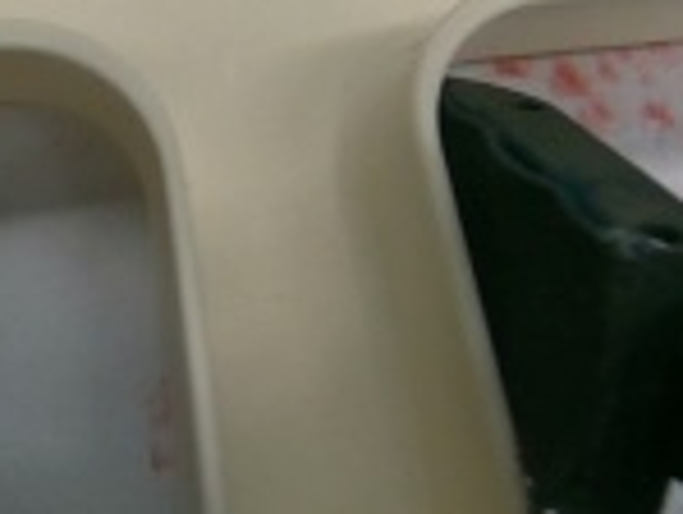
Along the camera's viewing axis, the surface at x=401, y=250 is 9.9 cm out.
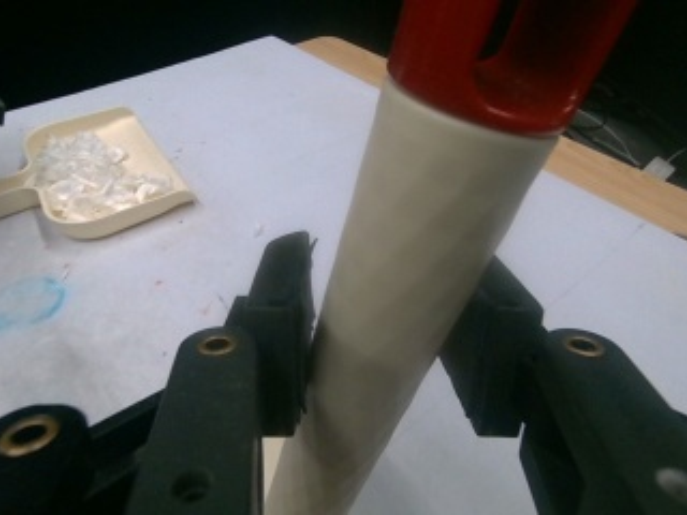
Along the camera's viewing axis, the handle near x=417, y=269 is 7.0 cm out.
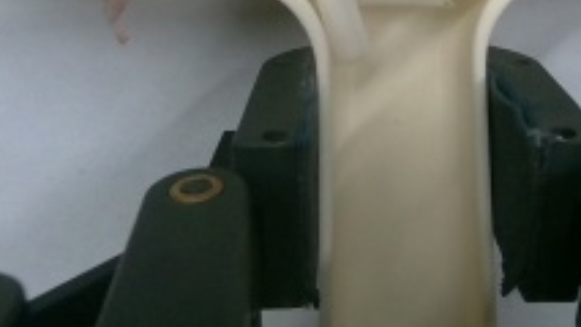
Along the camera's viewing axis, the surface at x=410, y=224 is 9.5 cm out.
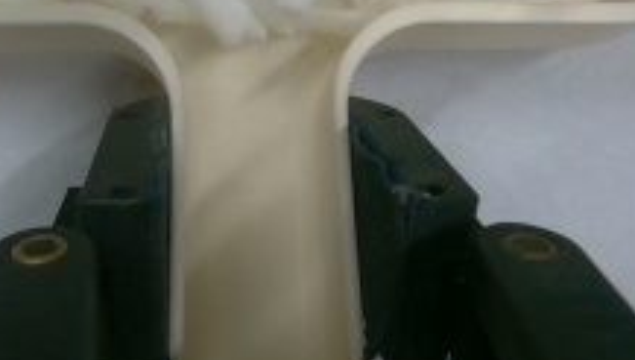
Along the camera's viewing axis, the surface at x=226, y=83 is 10.2 cm out.
